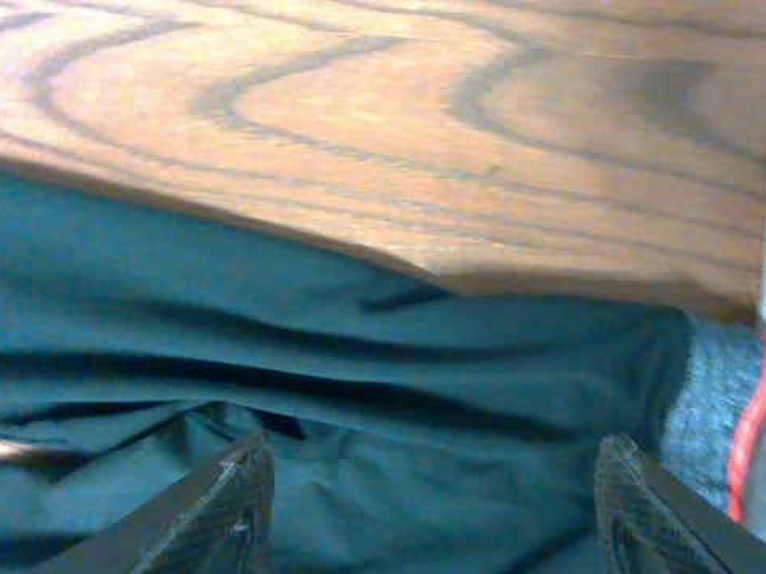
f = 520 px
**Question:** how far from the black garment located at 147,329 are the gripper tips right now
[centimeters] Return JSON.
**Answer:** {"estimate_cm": 23.6}

